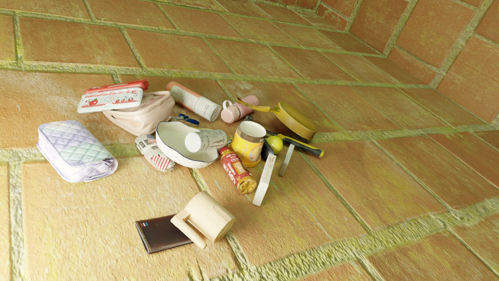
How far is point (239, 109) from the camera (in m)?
1.360
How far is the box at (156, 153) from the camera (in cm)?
105.3
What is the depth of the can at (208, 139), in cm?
106.4
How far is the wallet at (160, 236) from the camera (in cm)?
84.4
